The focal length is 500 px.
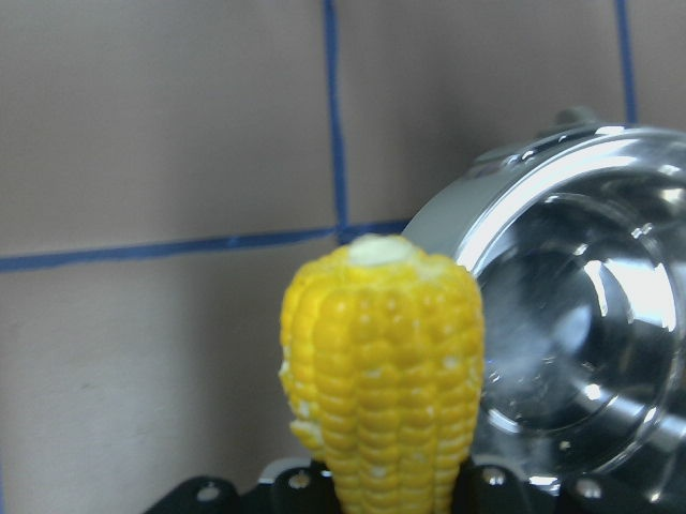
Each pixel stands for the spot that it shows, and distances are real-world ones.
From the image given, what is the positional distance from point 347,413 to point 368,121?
0.959ft

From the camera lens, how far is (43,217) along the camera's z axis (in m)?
0.334

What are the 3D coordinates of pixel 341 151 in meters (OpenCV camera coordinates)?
(-0.003, -0.079, 0.365)

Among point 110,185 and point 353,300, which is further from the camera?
point 110,185

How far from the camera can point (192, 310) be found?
13.76 inches

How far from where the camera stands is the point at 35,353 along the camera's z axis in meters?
0.334

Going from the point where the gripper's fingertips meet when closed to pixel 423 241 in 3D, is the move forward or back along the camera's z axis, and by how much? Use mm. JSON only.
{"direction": "forward", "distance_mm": 120}

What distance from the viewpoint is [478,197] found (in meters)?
0.255

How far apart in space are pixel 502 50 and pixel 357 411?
35.6 cm

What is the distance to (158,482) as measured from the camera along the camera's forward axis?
1.137 ft

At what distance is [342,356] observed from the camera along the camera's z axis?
10.6cm

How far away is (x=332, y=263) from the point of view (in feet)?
0.386

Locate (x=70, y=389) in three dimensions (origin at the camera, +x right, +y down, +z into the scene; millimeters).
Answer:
(-188, 89, 338)

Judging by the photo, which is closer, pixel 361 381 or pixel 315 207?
pixel 361 381

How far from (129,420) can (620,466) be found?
0.338m

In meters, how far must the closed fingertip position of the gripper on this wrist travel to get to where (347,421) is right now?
0.055

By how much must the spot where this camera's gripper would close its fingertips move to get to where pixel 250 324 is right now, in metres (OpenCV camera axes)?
(-0.081, -0.010, 0.195)

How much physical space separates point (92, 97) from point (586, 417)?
41.2 cm

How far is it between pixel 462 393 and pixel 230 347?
0.266 m

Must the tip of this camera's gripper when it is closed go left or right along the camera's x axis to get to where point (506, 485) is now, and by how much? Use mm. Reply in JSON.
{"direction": "right", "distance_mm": 23}

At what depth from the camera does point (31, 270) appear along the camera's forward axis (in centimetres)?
33.3

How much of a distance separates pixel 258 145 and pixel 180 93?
64mm

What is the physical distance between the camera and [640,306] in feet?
1.166

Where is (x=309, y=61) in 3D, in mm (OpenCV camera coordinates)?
(-27, -143, 361)
